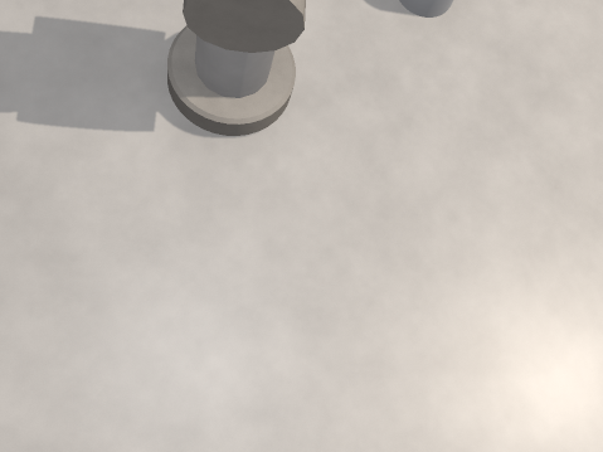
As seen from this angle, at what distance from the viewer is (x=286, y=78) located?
859 millimetres

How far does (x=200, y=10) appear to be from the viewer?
0.68 meters

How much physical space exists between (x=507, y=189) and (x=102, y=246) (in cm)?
41.6

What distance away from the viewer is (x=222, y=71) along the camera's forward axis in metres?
0.80

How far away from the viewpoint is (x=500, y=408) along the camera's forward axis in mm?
816

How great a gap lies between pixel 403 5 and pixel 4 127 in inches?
17.35

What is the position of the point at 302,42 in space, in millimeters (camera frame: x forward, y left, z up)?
(917, -1, 198)

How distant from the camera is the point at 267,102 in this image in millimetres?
847

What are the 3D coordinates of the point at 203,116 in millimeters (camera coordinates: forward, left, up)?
(836, 95, 106)

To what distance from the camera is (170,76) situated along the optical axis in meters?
0.84

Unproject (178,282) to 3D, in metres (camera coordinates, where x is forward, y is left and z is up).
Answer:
(0.810, 0.114, -0.053)

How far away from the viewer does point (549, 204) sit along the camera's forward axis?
898mm

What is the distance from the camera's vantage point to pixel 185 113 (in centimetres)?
85.5

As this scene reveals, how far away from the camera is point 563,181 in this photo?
2.986 ft
